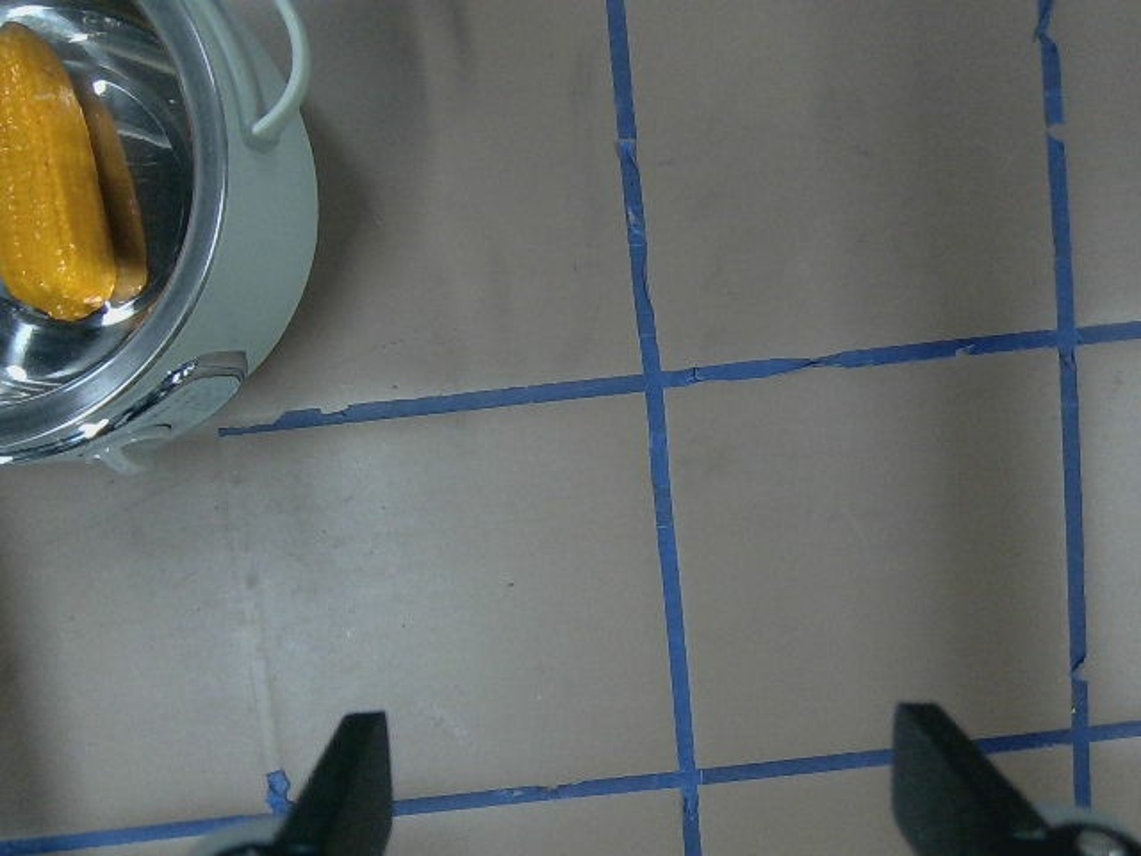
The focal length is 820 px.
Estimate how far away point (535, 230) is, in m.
0.460
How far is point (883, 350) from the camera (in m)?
0.468
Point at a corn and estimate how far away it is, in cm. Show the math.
Position in the image: (57, 257)
Edge pixels: (57, 57), (57, 318)
Size in the image = 318 - 57 = 261 px
Real size ≈ 12.2 cm
Depth = focal length × real size / size in the image = 820 × 12.2 / 261 = 38.3 cm
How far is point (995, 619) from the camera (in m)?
0.484
